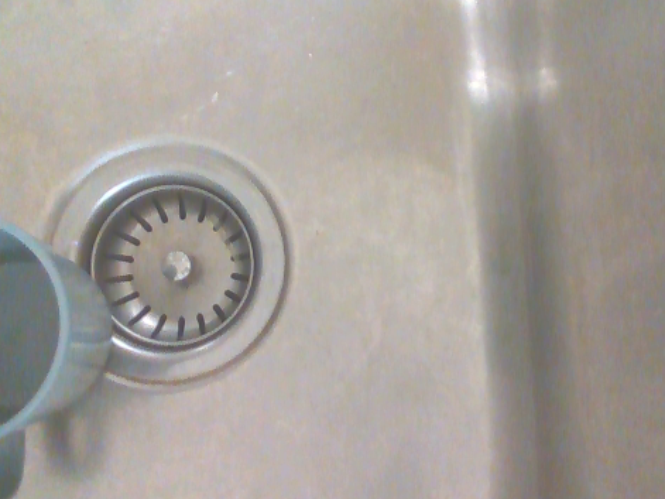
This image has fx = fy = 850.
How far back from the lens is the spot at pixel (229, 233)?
It's about 40 centimetres away.

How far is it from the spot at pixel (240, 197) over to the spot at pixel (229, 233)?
Roughly 2 centimetres.

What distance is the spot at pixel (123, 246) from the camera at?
The camera is 40 centimetres from the spot at pixel (123, 246).

